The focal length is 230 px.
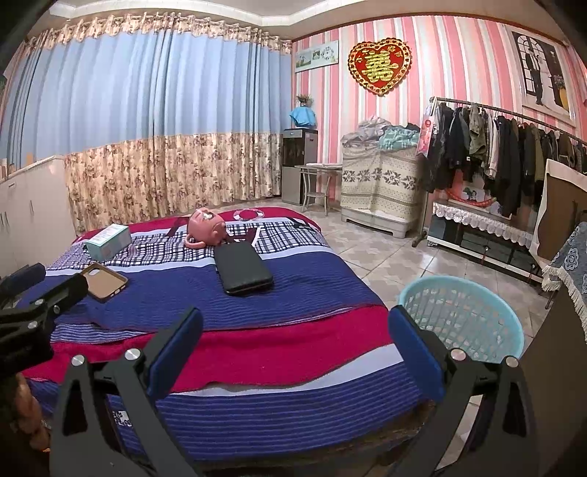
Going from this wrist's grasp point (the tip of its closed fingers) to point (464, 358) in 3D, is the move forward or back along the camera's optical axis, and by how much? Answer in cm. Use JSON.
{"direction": "back", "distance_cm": 7.3}

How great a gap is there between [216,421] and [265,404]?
0.167 feet

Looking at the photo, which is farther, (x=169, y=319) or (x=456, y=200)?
(x=456, y=200)

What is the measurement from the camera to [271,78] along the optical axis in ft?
8.43

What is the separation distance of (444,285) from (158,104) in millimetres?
2711

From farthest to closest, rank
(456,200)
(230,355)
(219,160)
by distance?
(219,160) → (456,200) → (230,355)

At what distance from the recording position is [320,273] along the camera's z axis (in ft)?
1.26

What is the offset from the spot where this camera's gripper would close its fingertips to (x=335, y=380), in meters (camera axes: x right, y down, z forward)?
(0.042, 0.110, 0.073)

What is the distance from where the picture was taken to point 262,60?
7.740 feet

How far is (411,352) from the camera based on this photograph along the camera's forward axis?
7.8 cm

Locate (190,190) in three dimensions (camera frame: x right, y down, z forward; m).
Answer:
(-1.233, -0.591, 2.435)

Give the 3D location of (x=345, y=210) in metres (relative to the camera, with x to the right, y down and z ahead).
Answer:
(0.528, -0.315, 2.284)

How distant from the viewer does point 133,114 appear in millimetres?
1625

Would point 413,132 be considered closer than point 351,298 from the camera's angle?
No

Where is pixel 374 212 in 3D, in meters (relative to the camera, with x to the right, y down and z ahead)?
(0.755, -0.264, 2.041)

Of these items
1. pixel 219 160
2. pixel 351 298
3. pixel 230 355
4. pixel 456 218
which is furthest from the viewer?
pixel 219 160

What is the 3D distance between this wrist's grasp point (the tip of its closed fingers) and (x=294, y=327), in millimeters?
154

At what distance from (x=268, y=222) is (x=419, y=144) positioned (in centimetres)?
164.9

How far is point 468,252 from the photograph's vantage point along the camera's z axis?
152.2 centimetres

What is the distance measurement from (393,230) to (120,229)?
204.8cm

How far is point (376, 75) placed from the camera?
197.1 centimetres

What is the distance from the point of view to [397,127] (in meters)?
1.82

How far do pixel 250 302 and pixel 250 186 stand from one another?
2834 mm

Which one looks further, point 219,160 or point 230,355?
point 219,160

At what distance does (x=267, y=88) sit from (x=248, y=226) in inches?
113.15

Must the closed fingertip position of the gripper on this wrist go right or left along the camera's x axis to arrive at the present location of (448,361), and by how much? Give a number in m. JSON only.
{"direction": "right", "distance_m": 0.054}

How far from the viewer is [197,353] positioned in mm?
217
